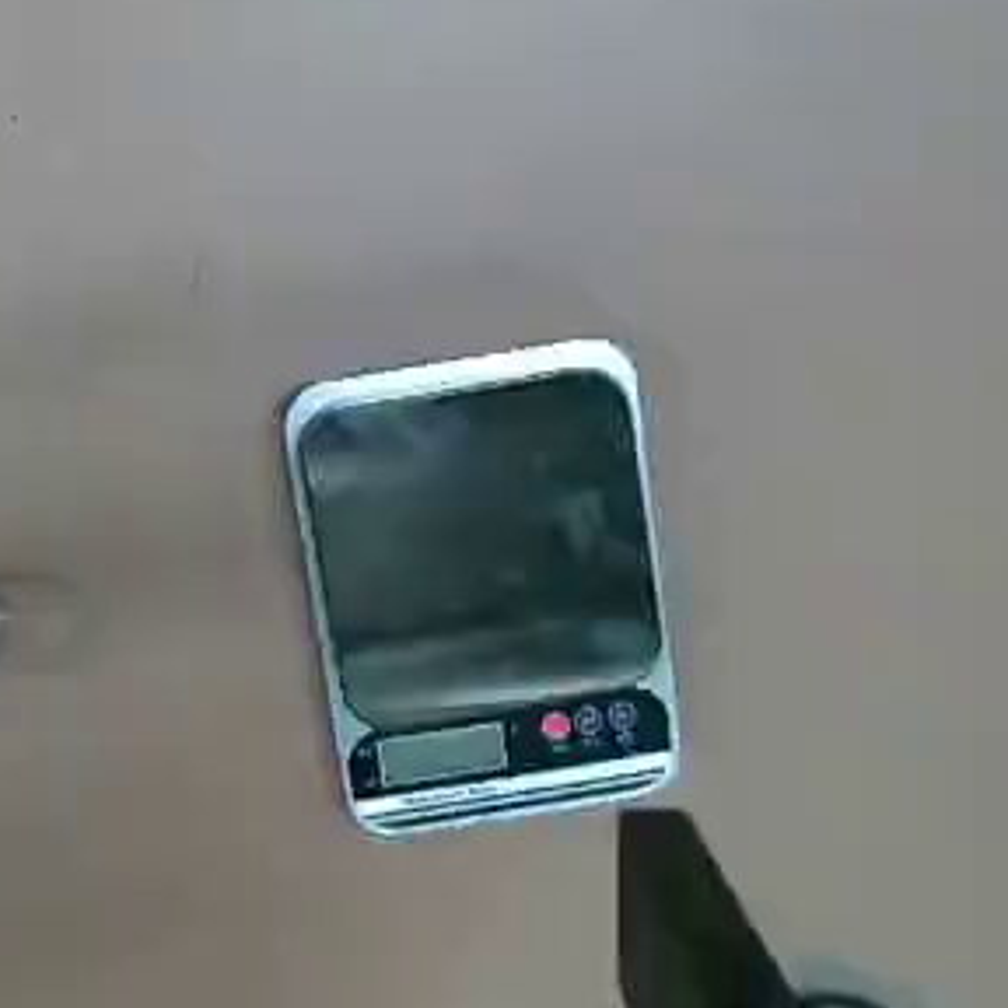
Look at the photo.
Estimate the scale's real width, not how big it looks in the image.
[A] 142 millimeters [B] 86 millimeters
A
